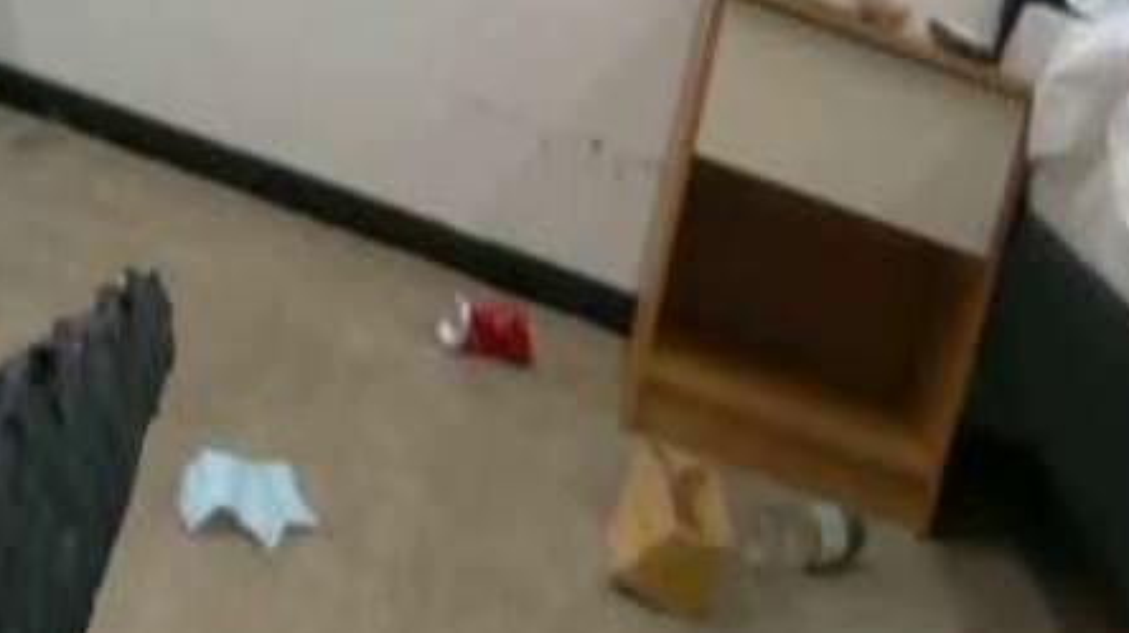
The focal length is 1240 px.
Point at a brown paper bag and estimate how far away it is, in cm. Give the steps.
Pixel: (667, 535)
Edge pixels: (650, 603), (693, 457)
Size in pixels = sqrt((693 - 650)**2 + (603 - 457)**2) = 152 px
Physical size ~ 15.5 cm
Depth = focal length * physical size / size in pixels = 1240 * 15.5 / 152 = 126.4 cm
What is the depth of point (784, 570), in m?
1.33
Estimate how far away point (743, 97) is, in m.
1.45
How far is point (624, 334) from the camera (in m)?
1.80
